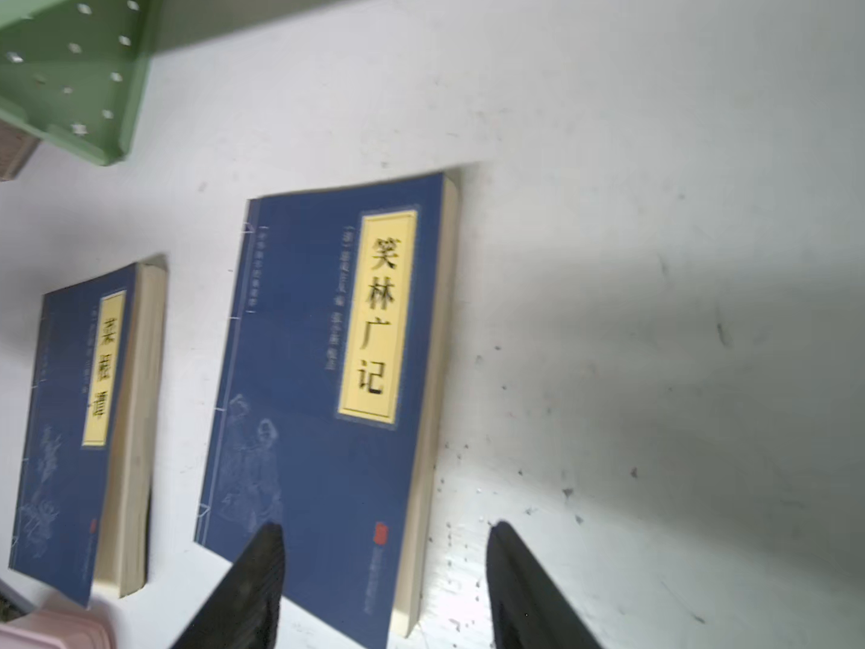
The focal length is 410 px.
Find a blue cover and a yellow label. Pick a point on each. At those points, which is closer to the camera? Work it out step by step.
Blue cover: at (64, 468), depth ≈ 26.5 cm
Yellow label: at (381, 290), depth ≈ 19.2 cm
Compare the depths: 19.2 < 26.5
Answer: yellow label
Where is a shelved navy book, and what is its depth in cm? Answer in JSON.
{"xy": [321, 458], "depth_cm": 18.9}
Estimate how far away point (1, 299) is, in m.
0.362
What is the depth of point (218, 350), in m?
0.248
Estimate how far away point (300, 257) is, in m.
0.221
